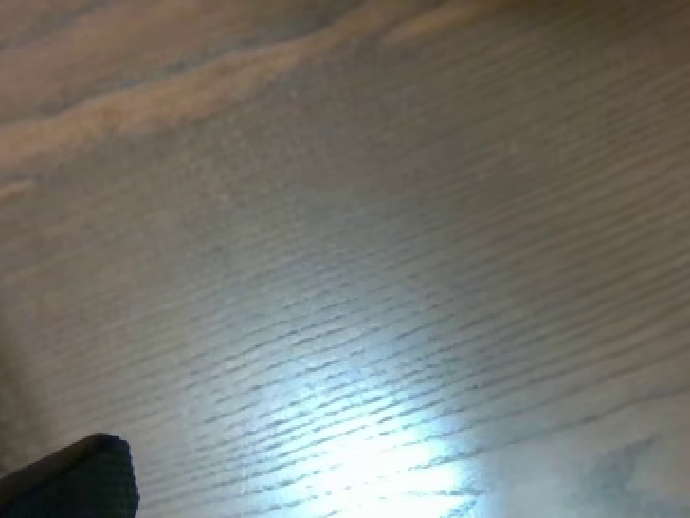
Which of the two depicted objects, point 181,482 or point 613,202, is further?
point 181,482

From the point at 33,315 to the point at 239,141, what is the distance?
0.354ft

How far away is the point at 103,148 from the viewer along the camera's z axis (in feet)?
0.780

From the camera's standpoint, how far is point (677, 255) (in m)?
0.222

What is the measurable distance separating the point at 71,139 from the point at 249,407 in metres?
0.121

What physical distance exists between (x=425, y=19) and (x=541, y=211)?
0.265 ft

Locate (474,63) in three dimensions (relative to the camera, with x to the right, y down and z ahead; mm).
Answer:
(47, -70, 217)

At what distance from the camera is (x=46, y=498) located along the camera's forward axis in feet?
0.268

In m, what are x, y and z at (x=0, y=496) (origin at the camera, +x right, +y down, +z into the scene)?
(-0.042, 0.029, 0.080)

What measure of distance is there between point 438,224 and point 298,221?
0.053 m

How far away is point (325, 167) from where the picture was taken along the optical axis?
230mm

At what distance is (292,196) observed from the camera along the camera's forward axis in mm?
234

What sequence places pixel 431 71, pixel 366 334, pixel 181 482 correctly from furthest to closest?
pixel 181 482
pixel 366 334
pixel 431 71

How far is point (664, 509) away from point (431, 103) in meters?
0.193

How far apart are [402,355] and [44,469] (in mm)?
168

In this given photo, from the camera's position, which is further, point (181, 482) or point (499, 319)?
point (181, 482)

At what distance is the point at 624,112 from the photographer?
0.702ft

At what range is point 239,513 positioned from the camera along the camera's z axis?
0.864 ft

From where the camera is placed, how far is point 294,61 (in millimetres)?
224

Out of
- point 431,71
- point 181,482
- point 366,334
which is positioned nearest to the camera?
point 431,71

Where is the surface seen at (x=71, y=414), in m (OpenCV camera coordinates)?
(-0.109, 0.063, 0.261)

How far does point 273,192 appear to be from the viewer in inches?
9.22
